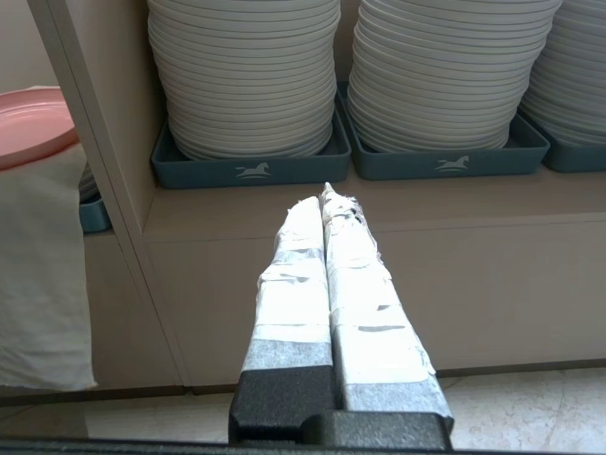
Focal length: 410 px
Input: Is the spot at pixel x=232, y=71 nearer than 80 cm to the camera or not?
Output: Yes.
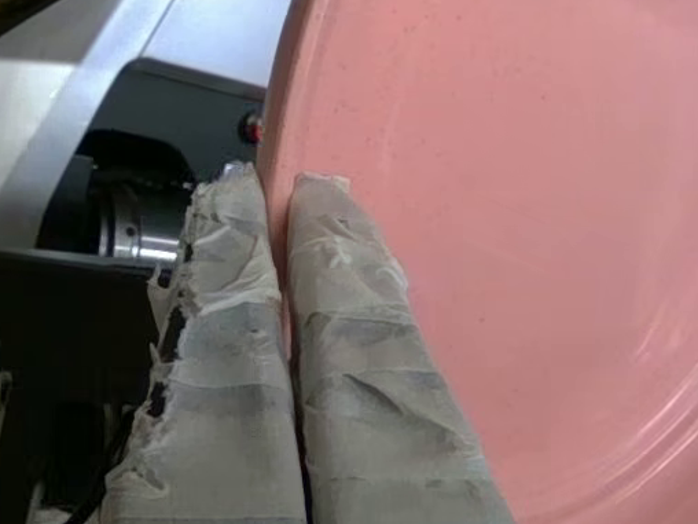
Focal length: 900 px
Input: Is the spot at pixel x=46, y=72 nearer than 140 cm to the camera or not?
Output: Yes.
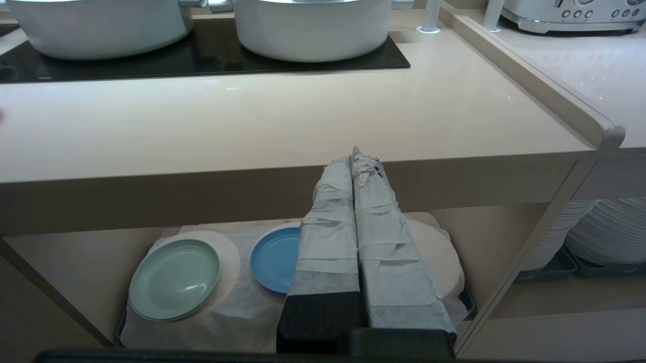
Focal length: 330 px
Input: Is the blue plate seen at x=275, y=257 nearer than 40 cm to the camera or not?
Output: No.
